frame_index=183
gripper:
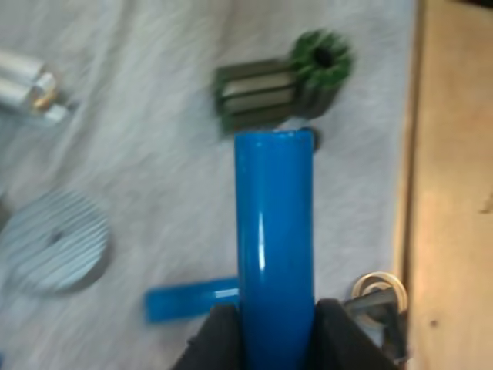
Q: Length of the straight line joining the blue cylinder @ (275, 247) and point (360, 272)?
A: 211 millimeters
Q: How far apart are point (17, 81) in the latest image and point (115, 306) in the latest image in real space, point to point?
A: 139 millimeters
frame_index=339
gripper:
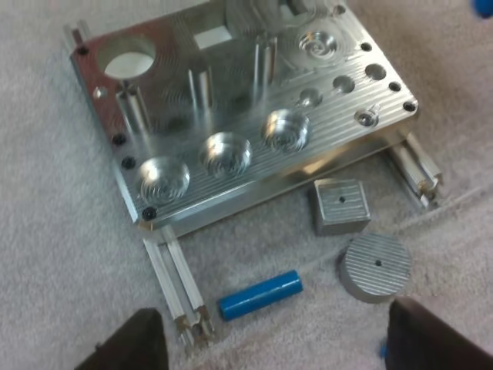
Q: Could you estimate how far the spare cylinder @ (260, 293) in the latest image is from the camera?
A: 360 millimeters
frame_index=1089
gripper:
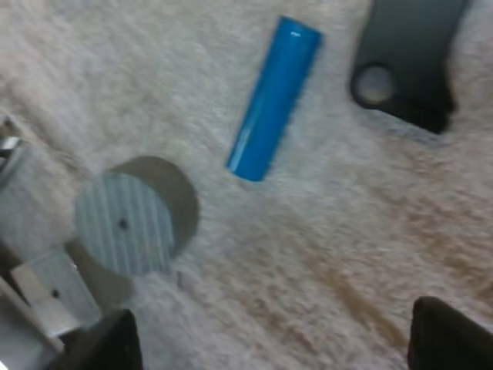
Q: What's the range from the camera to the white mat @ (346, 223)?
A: 204 millimeters
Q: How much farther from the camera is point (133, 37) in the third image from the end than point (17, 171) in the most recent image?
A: 59 millimeters
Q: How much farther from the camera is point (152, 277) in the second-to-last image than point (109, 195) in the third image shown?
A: 173 millimeters
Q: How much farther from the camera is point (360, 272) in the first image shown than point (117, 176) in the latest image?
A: 86 millimeters
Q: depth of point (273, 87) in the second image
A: 389 millimeters
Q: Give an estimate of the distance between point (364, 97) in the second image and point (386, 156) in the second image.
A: 67 millimeters
